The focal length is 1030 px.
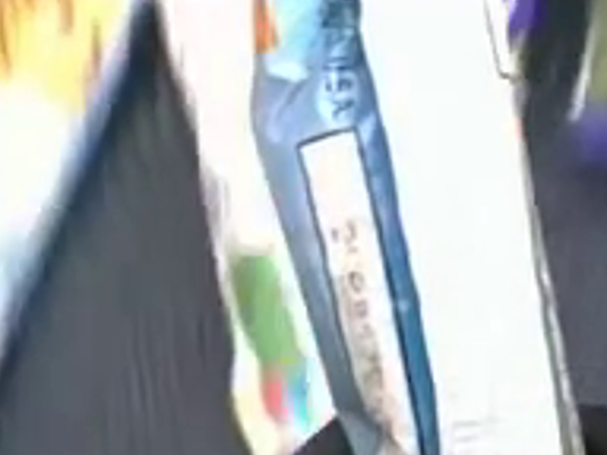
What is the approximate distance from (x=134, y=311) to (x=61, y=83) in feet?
0.150

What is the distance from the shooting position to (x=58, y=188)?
199 mm

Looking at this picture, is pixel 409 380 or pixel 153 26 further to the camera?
pixel 153 26

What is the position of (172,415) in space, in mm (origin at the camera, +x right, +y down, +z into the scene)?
(-23, 34, 185)

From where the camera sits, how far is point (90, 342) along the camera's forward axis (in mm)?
195

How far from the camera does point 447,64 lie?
81 mm

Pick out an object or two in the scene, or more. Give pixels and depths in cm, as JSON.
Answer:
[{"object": "silver-green bar", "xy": [365, 112], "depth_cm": 8.1}]

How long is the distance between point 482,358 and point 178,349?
0.384ft

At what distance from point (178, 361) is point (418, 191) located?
117mm

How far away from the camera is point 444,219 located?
0.263 feet

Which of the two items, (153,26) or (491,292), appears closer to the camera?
(491,292)

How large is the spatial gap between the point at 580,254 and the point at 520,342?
0.344 ft

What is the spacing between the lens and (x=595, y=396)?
0.558ft

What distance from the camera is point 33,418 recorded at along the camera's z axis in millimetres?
190

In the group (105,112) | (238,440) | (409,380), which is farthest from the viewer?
(105,112)

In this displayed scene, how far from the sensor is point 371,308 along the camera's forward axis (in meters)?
0.081

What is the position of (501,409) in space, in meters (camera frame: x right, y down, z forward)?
(0.016, 0.015, 0.080)

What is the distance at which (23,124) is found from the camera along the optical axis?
0.197 m
